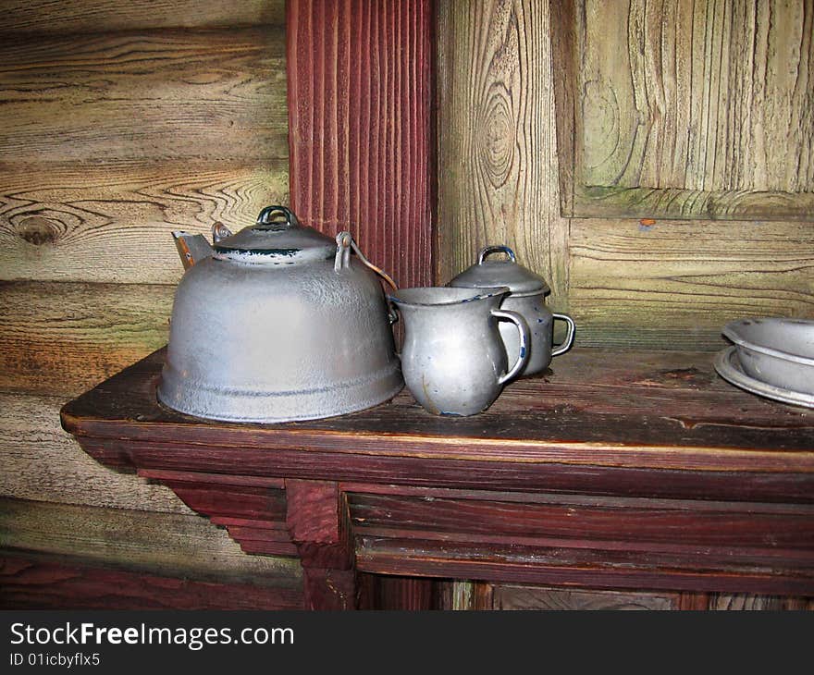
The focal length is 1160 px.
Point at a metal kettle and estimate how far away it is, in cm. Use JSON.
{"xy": [277, 325], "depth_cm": 106.4}
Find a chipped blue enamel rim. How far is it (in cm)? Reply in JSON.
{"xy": [450, 291], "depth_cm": 112.6}
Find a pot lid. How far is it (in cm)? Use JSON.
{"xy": [276, 240], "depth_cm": 110.7}
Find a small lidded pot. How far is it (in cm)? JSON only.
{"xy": [519, 303], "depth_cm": 117.2}
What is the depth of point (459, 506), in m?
1.10
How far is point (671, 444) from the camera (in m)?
1.02
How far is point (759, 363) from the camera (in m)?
1.10
